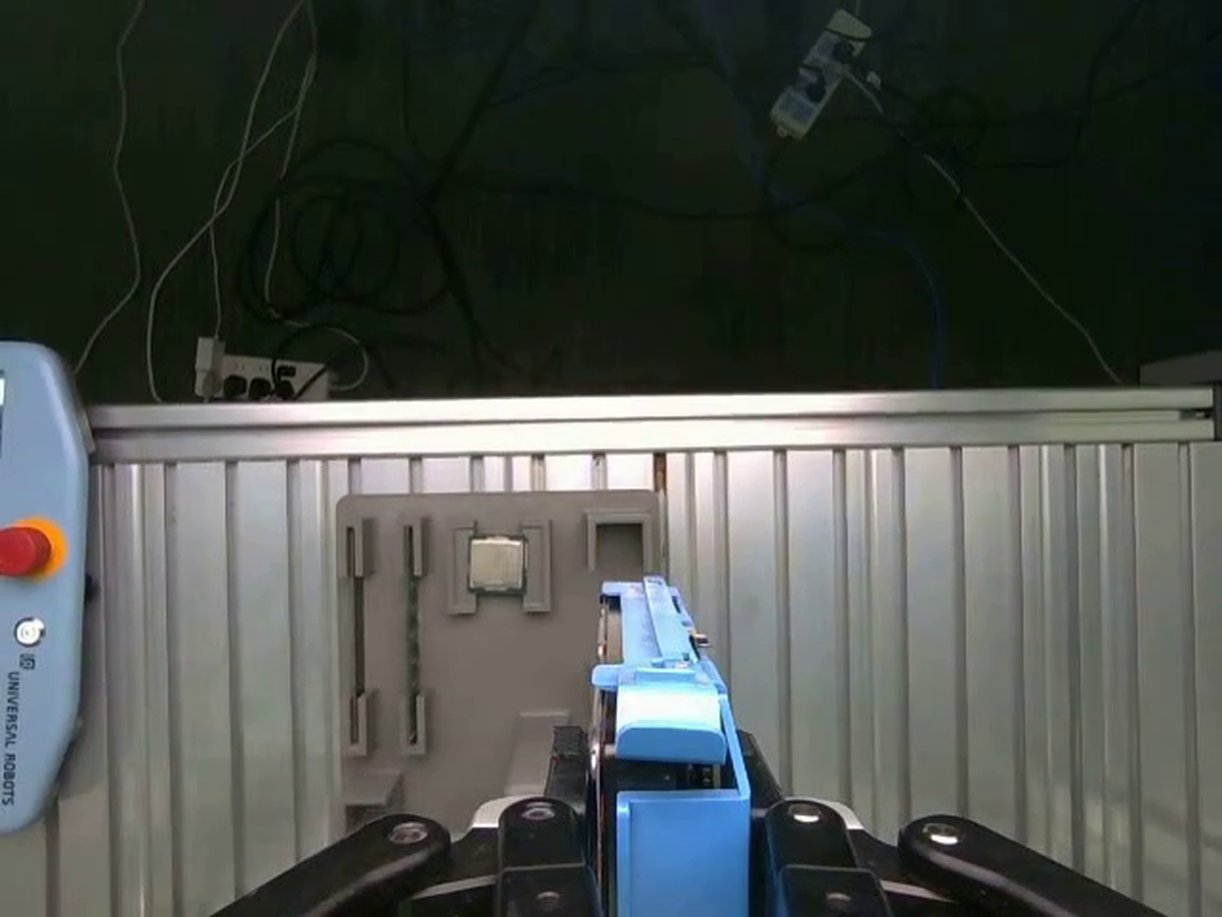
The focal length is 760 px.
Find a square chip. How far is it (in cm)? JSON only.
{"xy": [499, 562], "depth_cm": 47.3}
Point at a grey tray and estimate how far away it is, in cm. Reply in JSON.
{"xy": [392, 633], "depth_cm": 48.1}
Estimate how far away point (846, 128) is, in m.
1.35
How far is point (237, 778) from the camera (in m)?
0.49
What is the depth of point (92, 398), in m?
1.31
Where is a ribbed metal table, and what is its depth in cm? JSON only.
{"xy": [955, 612], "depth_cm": 50.4}
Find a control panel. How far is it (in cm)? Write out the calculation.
Pixel: (29, 612)
Opposite edges: (46, 348), (46, 807)
Size in pixels = 807 - 348 = 459 px
Actual size ≈ 27.9 cm
Distance = focal length * actual size / size in pixels = 760 * 27.9 / 459 = 46.2 cm
